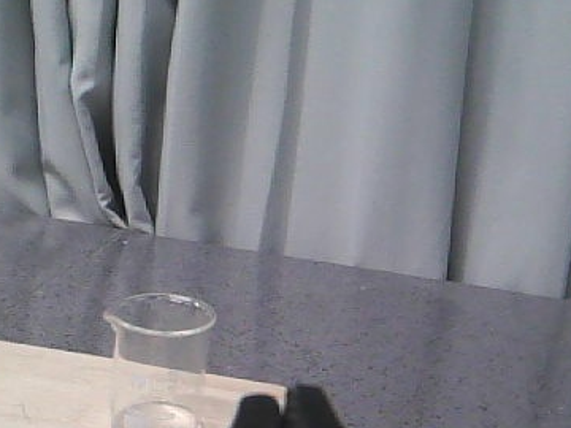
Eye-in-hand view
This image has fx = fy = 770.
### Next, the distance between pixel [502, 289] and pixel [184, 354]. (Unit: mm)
The straight-line distance between pixel [502, 289] and pixel [184, 354] is 468 mm.

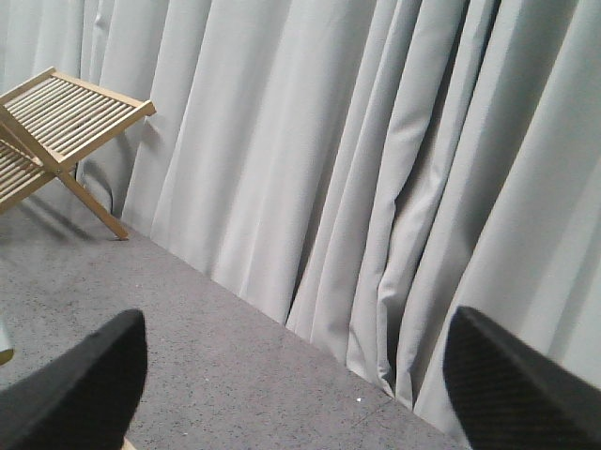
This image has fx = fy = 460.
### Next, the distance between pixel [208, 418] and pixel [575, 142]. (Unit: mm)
The straight-line distance between pixel [208, 418] and pixel [575, 142] is 494 mm.

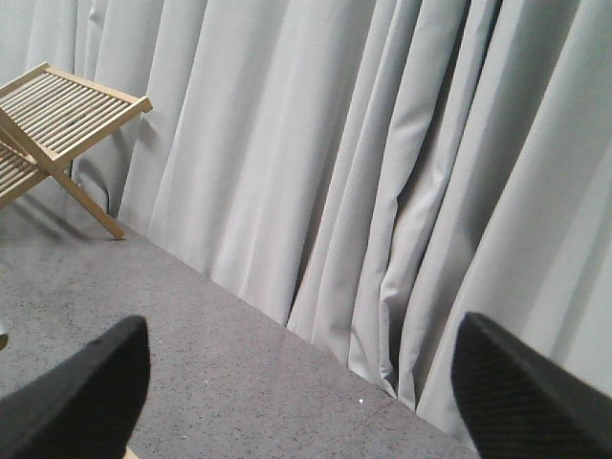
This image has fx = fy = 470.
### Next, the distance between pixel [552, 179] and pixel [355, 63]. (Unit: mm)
The straight-line distance between pixel [552, 179] and pixel [355, 63] is 318 mm.

